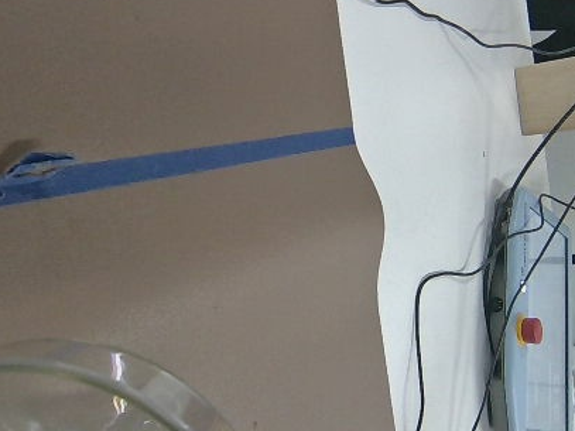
The spot at (x=520, y=320) appears at a camera distance of 0.769 meters.
The spot at (x=475, y=151) is at a depth of 0.781 meters.
Comparing the spot at (x=452, y=164) and the spot at (x=157, y=82), the more distant object is the spot at (x=452, y=164).
In this image, the depth of the spot at (x=228, y=249) is roughly 0.290 meters.
